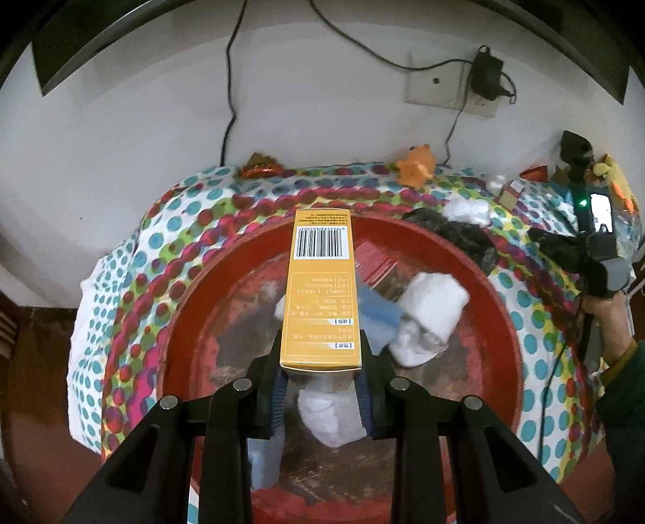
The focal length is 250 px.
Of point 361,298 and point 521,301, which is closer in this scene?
point 361,298

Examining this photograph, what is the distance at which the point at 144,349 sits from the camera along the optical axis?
0.219m

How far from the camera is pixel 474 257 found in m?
0.251

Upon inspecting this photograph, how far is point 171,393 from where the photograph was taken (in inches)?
6.73

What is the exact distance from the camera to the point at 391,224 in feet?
0.831

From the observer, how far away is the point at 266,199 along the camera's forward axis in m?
0.332

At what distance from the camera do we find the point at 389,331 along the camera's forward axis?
6.52 inches

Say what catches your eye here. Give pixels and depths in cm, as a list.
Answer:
- yellow box (322, 290): 10.2 cm
- blue cloth (377, 318): 17.1 cm
- dotted tablecloth (169, 258): 28.9 cm
- black bag (460, 241): 24.0 cm
- red basin (500, 322): 18.9 cm

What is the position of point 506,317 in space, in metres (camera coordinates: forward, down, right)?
(0.184, 0.041, 0.174)

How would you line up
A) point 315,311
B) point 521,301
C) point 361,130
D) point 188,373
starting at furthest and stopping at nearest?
1. point 361,130
2. point 521,301
3. point 188,373
4. point 315,311

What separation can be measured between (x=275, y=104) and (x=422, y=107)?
22.1cm

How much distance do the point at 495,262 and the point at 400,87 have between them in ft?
0.901

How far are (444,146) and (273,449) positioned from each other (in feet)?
1.550

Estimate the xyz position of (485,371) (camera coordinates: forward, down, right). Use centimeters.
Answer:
(19.2, 9.7, 16.3)

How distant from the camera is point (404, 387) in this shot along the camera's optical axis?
7.3cm

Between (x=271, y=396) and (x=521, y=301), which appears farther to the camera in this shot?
(x=521, y=301)

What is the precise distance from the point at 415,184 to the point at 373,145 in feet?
0.318

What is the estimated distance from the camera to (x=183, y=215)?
304 mm
